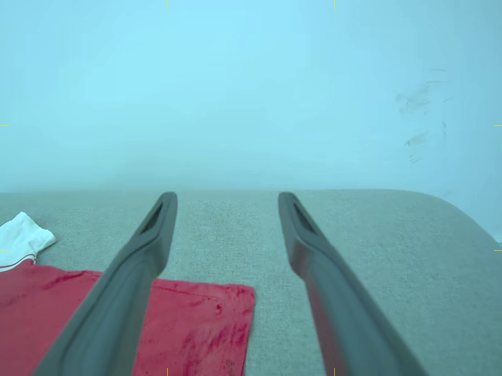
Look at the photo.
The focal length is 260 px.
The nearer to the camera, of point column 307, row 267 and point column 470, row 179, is point column 307, row 267.
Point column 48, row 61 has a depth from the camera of 50.8 cm.
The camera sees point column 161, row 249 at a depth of 8.1 cm.
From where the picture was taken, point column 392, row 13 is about 47.3 cm away.
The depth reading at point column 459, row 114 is 56.4 cm.
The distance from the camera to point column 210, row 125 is 58.1 cm.
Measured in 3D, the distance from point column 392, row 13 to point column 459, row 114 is 25.9 cm.
